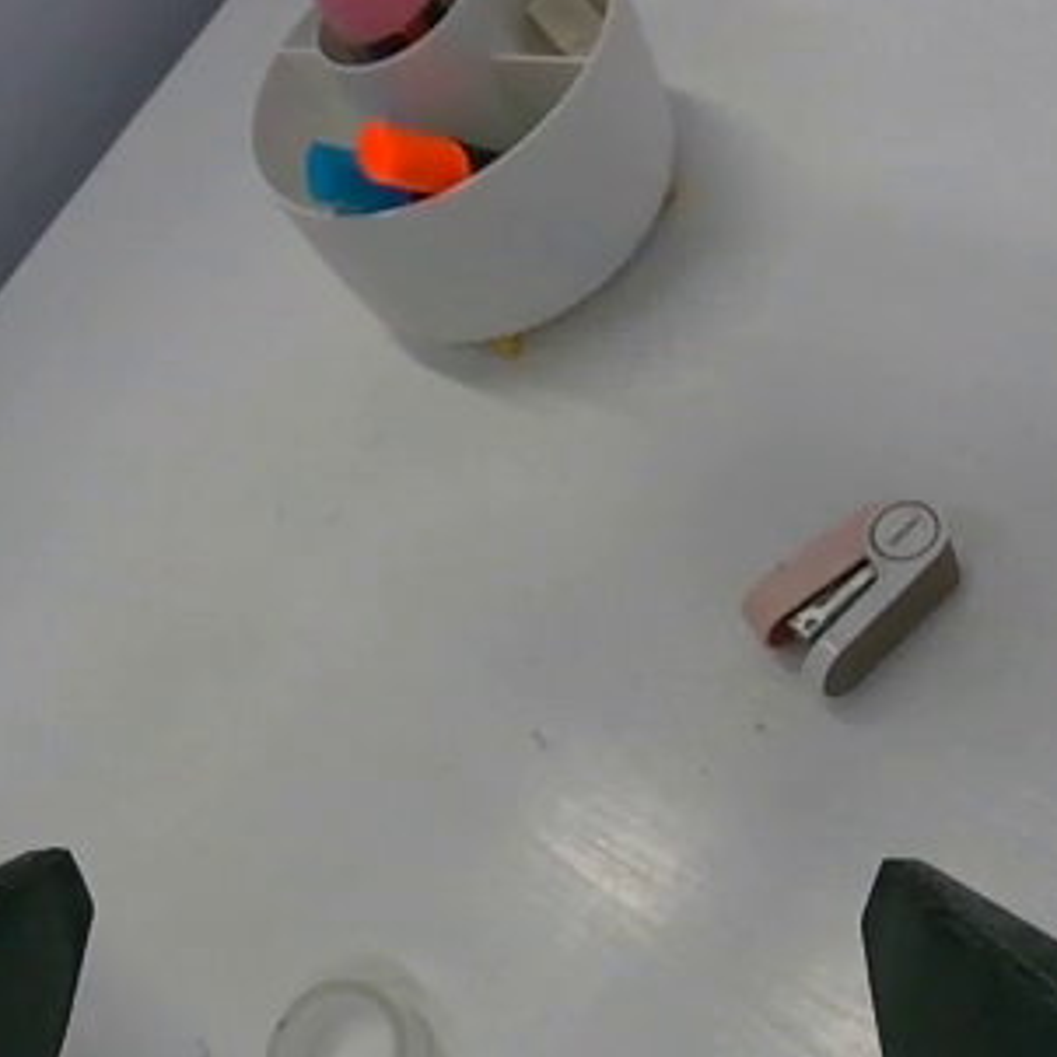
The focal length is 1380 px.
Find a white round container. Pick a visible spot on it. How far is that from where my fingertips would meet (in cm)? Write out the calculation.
Where the fingertips would meet: pixel (466, 891), depth ≈ 14.9 cm
White round container: pixel (484, 260), depth ≈ 48.7 cm
Forward = object depth - fingertip depth = 48.7 - 14.9 = 33.8 cm
Right of the fingertips ≈ -0.7 cm
Down from the fingertips ≈ -18.0 cm
Total distance = √(forward² + right² + down²) = √(33.8² + (-0.7)² + (-18.0)²) = 38.3 cm
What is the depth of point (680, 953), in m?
0.42
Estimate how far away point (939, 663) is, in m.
0.42
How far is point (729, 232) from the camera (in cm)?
52.7
